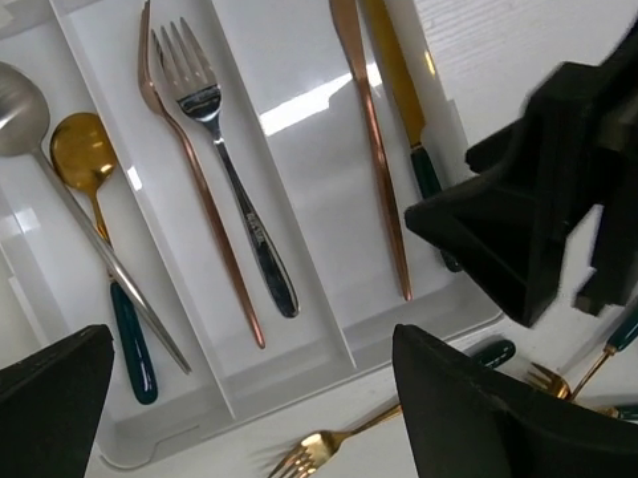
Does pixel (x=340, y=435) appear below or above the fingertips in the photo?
below
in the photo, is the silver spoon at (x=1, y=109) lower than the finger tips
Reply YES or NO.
NO
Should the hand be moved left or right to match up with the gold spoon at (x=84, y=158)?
left
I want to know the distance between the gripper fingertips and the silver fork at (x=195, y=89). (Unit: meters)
0.199 metres
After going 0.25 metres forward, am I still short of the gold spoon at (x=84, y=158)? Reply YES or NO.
NO
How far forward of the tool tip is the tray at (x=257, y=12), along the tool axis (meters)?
0.235 metres
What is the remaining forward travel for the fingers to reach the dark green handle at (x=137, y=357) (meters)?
0.086 metres
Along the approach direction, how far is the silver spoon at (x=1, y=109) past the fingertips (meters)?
0.172 metres
